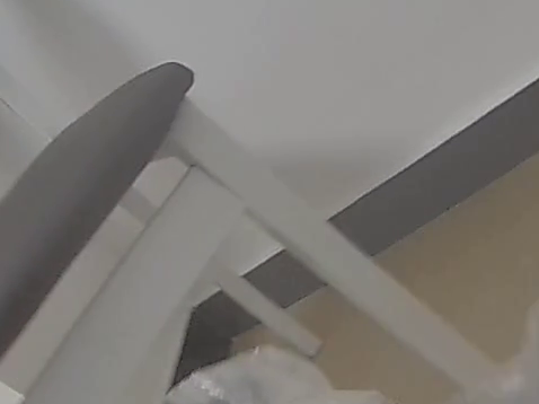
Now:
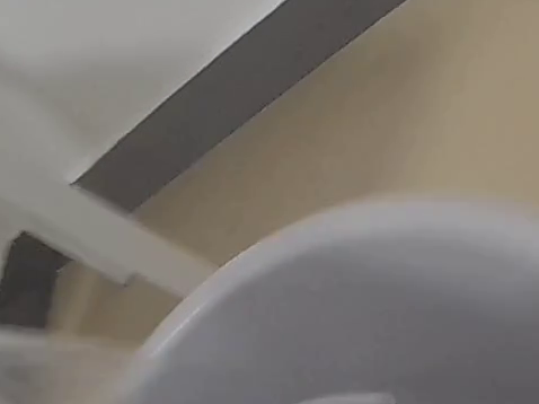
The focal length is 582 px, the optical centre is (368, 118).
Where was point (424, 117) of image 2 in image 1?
out of view
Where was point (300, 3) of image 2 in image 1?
[500, 114]
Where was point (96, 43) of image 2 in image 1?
[315, 134]
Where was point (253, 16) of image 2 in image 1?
[457, 122]
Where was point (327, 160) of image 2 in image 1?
[522, 255]
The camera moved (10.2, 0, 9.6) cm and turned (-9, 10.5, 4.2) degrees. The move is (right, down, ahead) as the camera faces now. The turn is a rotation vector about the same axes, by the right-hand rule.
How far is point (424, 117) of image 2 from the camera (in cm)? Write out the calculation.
Same point in image 1: out of view, so can't triangulate
Estimated depth ≈ 53.7 cm
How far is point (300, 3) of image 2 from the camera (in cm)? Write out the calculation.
Same point in image 1: (500, 114)
Lens distortion: small
Corrected for the turn = (500, 114) rotated by (9, -10.5, -4.2) degrees = (388, 17)
Shift in x = 388 − 300 = 88 px
Pixels from centre = 388 − 368 = 20 px
Depth = (focal length × move right − pixels from centre × move ahead) / shift = (582 × 10.2 − 20 × 9.6) / 88 = (5936.4 − 192) / 88 = 5744.4 / 88 = 65.3 cm
